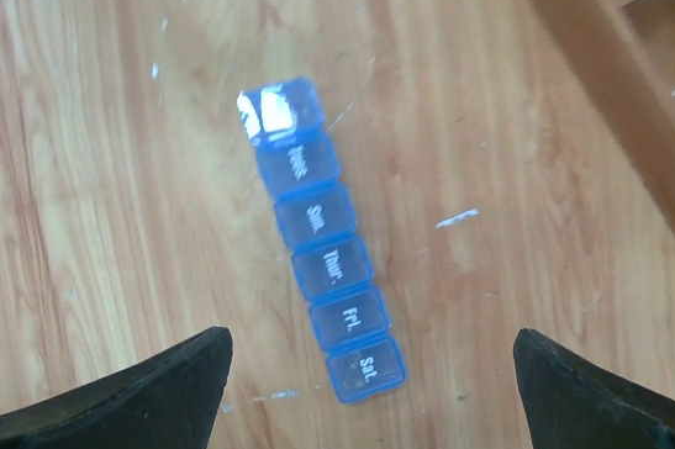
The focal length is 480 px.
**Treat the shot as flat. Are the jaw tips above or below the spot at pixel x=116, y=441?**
above

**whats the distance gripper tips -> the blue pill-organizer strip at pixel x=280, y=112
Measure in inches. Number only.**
6.0

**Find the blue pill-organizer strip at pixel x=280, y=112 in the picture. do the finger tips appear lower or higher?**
lower

